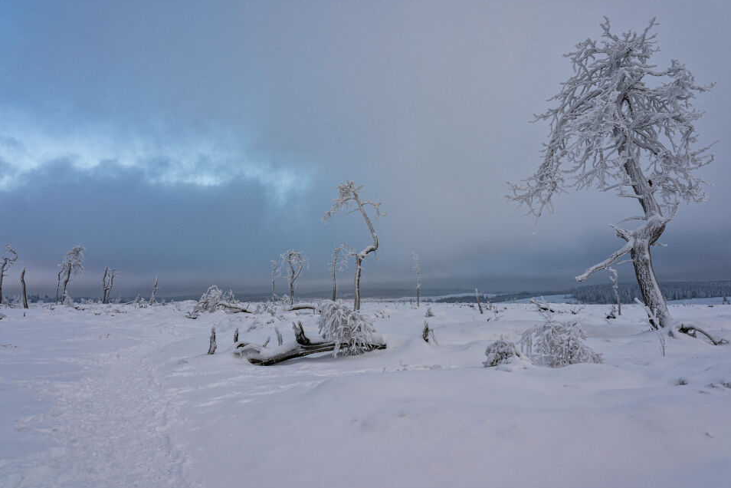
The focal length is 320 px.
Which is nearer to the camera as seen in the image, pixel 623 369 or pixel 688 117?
pixel 623 369

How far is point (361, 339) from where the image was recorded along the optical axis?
316 inches

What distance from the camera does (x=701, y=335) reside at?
849 centimetres

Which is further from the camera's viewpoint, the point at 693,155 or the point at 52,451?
the point at 693,155

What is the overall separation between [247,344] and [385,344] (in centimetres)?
359

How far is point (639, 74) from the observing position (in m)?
8.71

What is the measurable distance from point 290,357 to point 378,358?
89.8 inches

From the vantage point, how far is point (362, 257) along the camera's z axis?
13.3 meters

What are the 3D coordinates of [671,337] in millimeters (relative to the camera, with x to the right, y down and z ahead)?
(6853, 2114, 7004)

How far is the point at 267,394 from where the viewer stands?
16.9 ft

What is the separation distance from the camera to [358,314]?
8.26 metres

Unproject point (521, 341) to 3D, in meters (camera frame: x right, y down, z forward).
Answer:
(2.97, 1.86, 6.01)

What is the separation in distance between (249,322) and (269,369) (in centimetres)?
1010

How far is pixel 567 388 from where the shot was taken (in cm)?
344

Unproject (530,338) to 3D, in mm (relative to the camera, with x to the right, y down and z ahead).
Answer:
(3115, 1797, 5944)

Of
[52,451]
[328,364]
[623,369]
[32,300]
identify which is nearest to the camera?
[52,451]

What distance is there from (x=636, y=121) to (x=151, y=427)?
12408mm

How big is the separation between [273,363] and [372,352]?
8.27 ft

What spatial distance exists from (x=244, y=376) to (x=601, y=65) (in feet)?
41.6

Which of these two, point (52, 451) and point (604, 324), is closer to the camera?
point (52, 451)

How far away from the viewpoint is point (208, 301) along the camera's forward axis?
22.4 metres

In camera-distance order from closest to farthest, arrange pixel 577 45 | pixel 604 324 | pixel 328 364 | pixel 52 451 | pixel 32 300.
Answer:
1. pixel 52 451
2. pixel 328 364
3. pixel 577 45
4. pixel 604 324
5. pixel 32 300

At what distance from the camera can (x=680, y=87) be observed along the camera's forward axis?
320 inches
